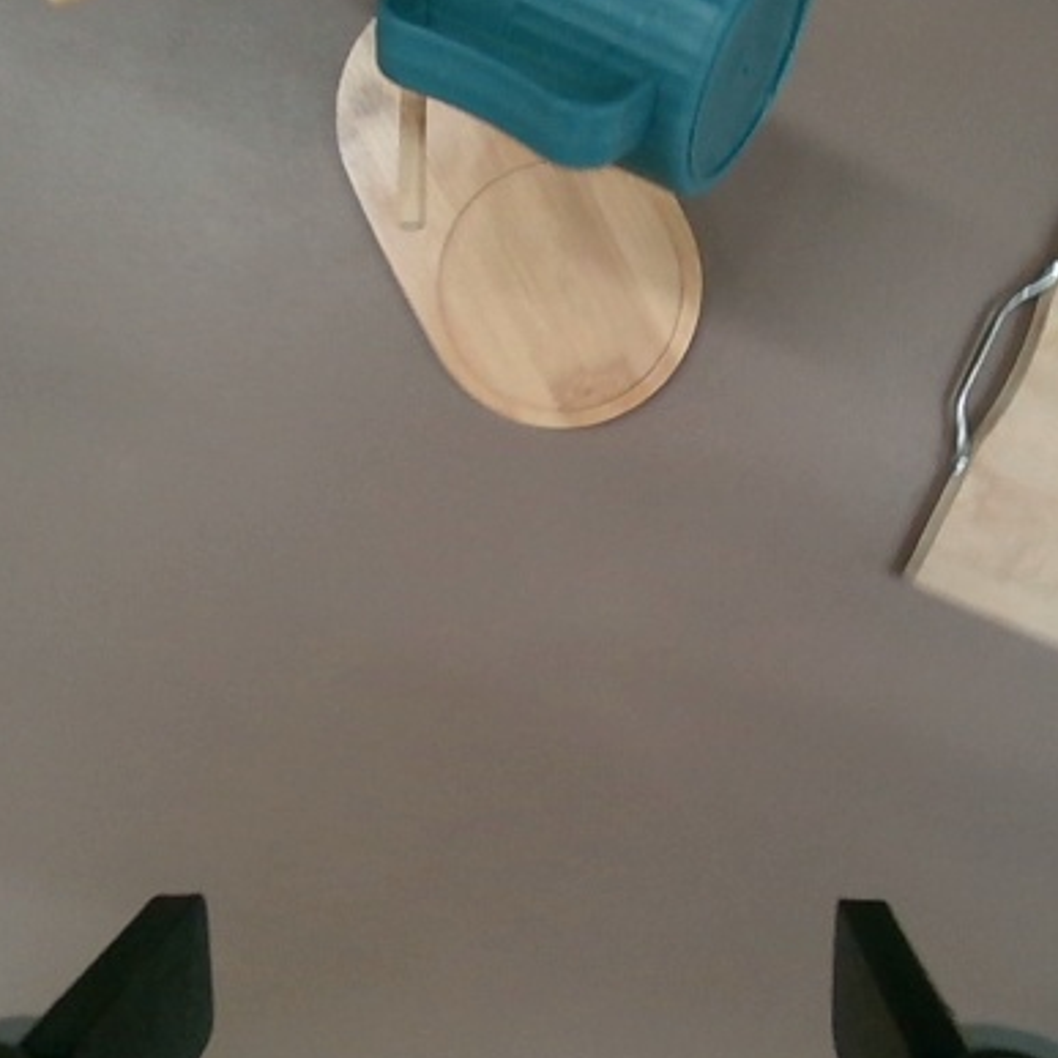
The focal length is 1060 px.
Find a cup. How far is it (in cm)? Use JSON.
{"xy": [619, 28], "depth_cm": 26.5}
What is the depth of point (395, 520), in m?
0.549
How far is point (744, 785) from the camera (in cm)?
59.0
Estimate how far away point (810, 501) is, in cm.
55.8
